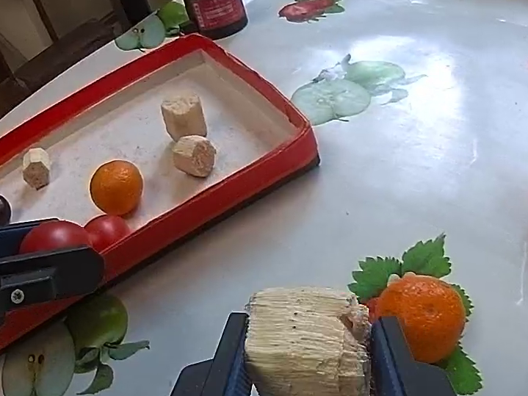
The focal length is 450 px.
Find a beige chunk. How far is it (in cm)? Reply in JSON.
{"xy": [308, 363], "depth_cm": 10.0}
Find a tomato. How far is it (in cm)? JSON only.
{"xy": [104, 230], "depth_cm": 23.0}
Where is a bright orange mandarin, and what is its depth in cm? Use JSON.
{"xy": [427, 306], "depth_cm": 16.4}
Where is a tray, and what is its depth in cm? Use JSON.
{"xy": [271, 160], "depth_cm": 23.9}
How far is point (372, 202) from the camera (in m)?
0.24
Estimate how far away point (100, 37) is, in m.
1.42
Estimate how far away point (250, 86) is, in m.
0.32
